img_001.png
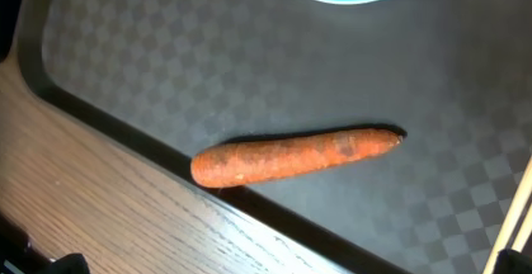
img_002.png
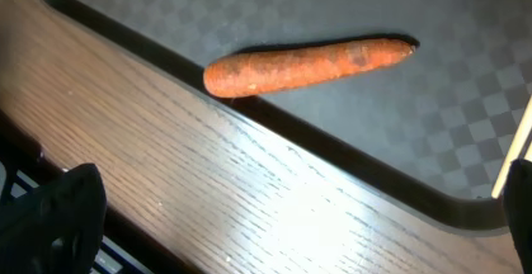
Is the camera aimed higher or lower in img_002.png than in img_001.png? lower
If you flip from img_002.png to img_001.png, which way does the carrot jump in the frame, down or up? down
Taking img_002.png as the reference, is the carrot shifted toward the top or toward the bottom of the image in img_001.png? toward the bottom
